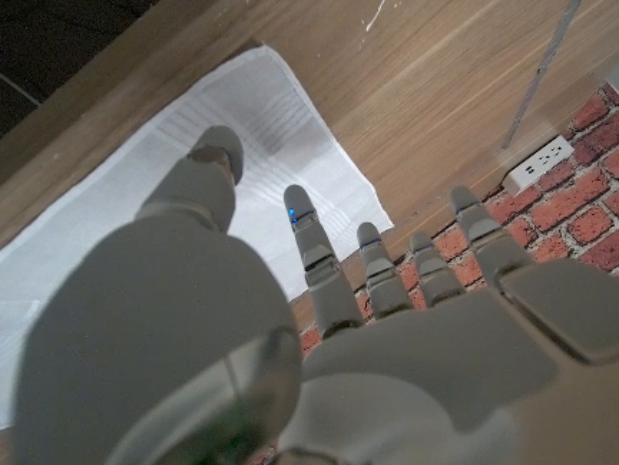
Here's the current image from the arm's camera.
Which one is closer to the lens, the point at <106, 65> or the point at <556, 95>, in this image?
the point at <106, 65>

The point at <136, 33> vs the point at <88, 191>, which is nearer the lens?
the point at <136, 33>

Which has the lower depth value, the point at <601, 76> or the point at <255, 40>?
the point at <255, 40>

